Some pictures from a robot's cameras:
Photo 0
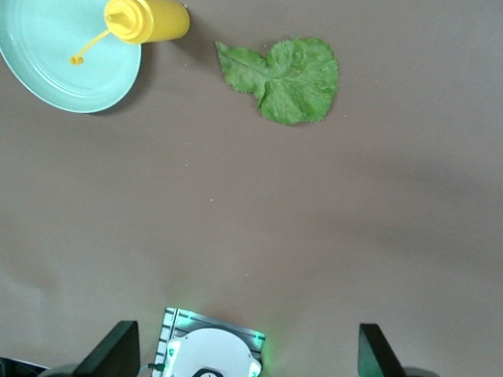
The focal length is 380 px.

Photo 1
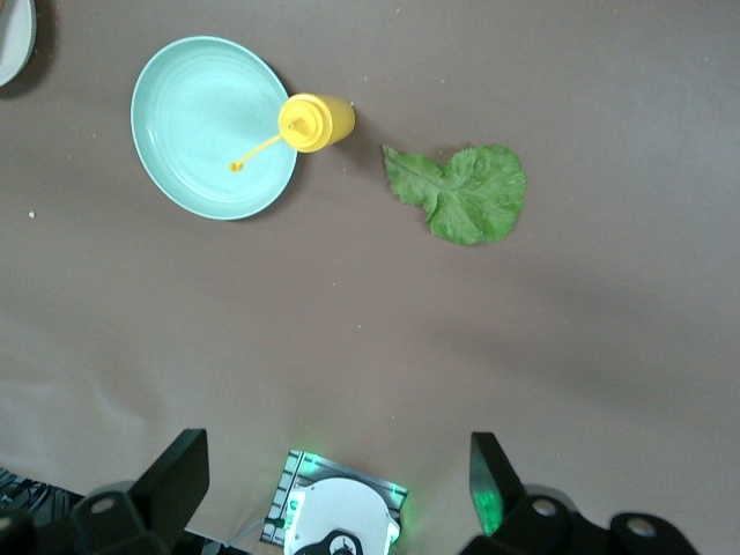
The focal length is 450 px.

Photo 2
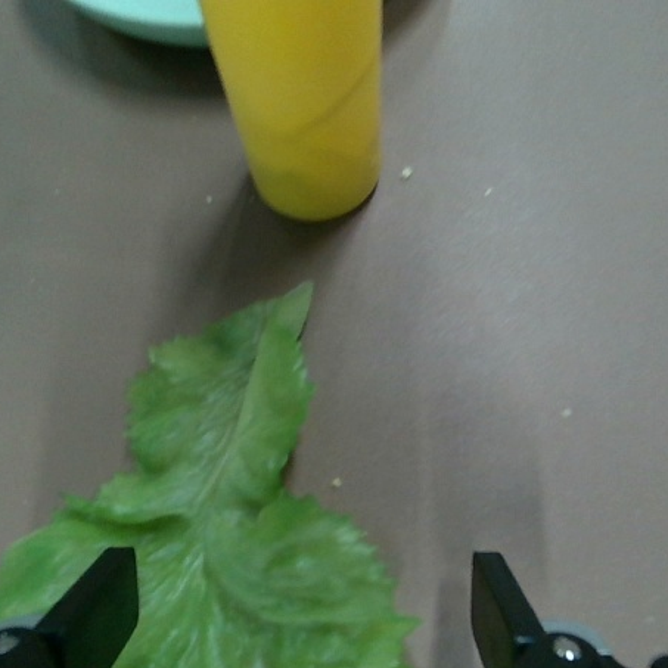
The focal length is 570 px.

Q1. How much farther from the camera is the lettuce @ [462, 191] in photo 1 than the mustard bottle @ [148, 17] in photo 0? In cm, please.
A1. 14.6 centimeters

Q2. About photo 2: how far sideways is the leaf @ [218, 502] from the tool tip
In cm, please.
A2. left by 2.5 centimeters

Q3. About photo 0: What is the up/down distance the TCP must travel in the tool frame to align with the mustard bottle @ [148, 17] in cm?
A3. up by 21.0 centimeters

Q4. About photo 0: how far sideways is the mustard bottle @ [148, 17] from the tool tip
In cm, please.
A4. left by 11.3 centimeters

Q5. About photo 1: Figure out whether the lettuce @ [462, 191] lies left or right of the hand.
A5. right

